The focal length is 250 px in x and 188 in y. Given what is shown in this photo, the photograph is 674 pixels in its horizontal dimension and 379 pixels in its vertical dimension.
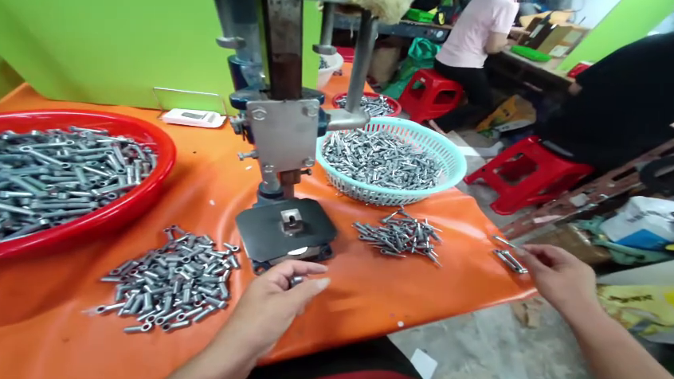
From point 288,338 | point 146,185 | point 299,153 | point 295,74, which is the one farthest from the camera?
point 146,185

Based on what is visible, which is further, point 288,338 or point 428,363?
point 428,363

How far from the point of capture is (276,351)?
0.288 meters

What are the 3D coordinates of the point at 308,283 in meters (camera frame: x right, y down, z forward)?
(-0.030, 0.134, 0.266)

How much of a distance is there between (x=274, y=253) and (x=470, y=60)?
1937 mm

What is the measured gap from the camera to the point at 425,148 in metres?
0.557

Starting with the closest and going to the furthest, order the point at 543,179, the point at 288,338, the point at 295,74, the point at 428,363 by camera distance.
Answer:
1. the point at 295,74
2. the point at 288,338
3. the point at 428,363
4. the point at 543,179

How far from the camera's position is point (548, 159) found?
113.8cm

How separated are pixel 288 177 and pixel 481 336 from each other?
1149 mm

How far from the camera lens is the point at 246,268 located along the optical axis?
1.169 ft

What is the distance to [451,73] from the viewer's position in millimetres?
1731

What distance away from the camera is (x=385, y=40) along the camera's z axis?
238.2 centimetres

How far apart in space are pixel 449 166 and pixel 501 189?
3.459 ft

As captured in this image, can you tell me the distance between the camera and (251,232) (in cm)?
37.1

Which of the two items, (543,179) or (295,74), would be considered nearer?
(295,74)

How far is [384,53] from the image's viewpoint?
7.599ft

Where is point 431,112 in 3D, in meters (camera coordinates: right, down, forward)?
(0.689, -0.739, 1.765)

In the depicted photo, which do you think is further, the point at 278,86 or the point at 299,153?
the point at 299,153

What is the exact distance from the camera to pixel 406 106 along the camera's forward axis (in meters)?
1.928

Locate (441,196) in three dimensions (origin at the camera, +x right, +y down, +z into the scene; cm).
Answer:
(21.6, 2.1, 50.0)

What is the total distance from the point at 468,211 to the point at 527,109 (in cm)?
179.1

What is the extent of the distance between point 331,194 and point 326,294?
226 millimetres

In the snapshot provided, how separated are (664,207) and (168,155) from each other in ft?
5.439
